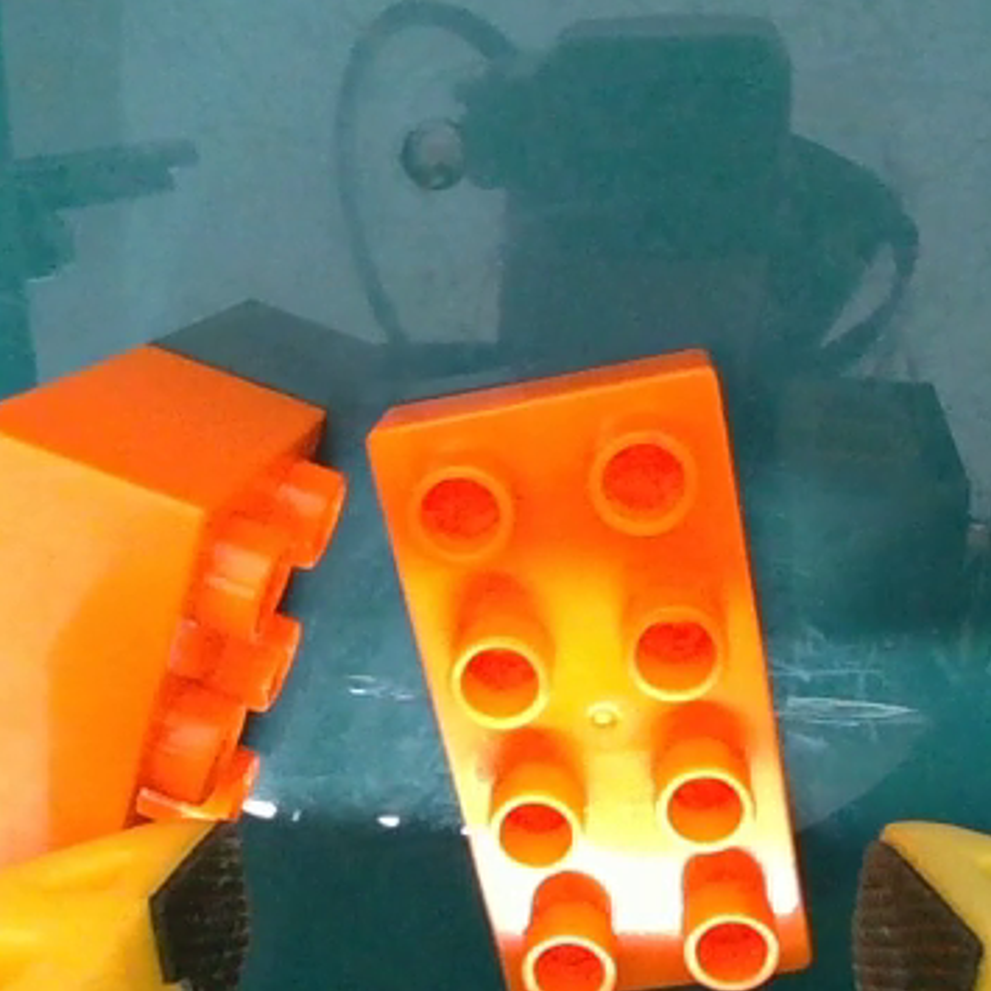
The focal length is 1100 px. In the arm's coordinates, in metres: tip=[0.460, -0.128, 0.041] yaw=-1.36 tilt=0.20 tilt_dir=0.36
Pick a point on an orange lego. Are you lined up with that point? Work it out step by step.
Orange lego: pixel (565, 520)
Where the gripper would land: (553, 828)
Error right in the picture ≈ 0.002 m
Error up in the picture ≈ 0.028 m
Picture right, in the arm's axes = (cos(yaw), sin(yaw)) = (cos(-1.36), sin(-1.36)) = (0.209, -0.978)
Picture up, in the arm's axes = (-sin(yaw), cos(yaw)) = (0.978, 0.209)
Move = error right × picture right + error up × picture up = 0.002 × (0.209, -0.978) + 0.028 × (0.978, 0.209) = (0.028, 0.004) m
Target = tip + move = (0.460, -0.128) + (0.028, 0.004) = (0.488, -0.124) m
Length of the move = √(0.028² + 0.004²) = 0.028 m
Lined up (within 0.02 m)? 0.028 ≥ 0.02, so no
